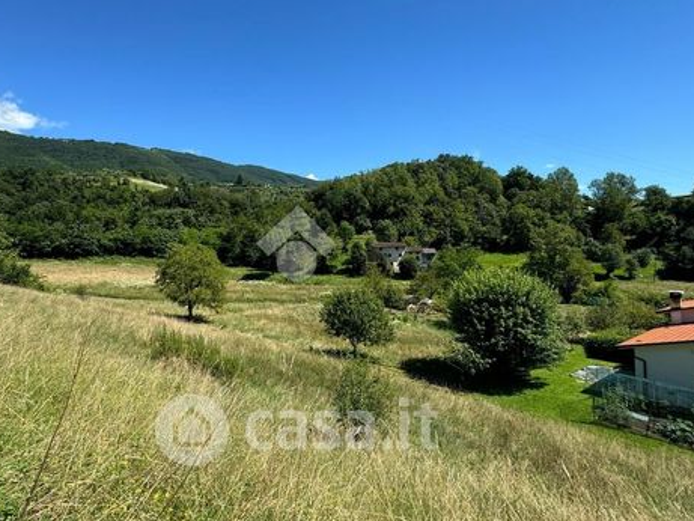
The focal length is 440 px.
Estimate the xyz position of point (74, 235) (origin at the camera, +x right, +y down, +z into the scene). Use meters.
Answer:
(-42.60, -3.75, 63.98)

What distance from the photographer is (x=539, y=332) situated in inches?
930

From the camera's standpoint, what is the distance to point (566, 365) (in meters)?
28.5

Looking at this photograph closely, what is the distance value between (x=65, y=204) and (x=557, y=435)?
8160 cm

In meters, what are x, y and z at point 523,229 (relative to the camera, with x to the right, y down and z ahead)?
(30.20, -5.44, 80.96)

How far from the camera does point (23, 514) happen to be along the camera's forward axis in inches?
70.2

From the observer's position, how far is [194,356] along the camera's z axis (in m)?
9.14

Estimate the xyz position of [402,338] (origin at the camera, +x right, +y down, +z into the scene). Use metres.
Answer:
(3.83, 5.62, 32.82)

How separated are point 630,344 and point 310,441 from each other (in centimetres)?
2512

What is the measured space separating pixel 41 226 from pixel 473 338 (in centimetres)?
6745

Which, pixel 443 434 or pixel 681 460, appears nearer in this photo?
pixel 443 434

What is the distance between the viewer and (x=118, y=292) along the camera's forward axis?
40.2m

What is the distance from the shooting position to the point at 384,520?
2765 mm

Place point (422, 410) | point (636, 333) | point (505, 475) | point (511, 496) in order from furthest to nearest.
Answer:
point (636, 333), point (422, 410), point (505, 475), point (511, 496)

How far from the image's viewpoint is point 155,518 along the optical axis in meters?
2.14

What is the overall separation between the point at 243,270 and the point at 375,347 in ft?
140

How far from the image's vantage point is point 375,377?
10998mm

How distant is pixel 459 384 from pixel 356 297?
711 cm

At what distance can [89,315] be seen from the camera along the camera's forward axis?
10.3 m

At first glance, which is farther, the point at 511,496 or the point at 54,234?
the point at 54,234

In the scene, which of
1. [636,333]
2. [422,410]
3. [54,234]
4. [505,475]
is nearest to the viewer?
[505,475]

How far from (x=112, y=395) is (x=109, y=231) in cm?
7753

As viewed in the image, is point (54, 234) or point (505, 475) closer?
point (505, 475)
